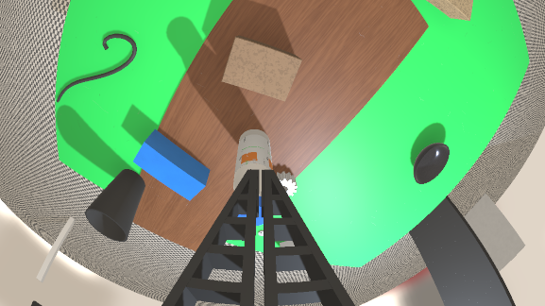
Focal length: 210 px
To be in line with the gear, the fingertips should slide 0.038m right.
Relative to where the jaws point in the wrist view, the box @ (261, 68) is 0.027m up.
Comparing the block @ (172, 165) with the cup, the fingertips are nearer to the block.
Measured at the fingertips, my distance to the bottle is 0.126m.
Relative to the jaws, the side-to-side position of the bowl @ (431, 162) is 0.341m right.
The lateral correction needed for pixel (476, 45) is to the right.
